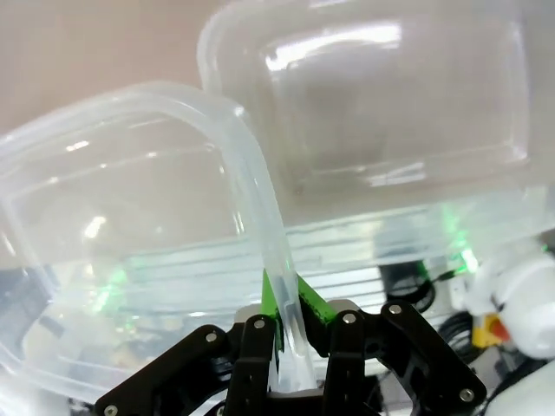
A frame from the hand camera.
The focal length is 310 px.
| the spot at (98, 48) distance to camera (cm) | 28.0 |
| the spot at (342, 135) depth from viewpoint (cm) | 30.0 |
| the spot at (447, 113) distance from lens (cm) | 27.4 |
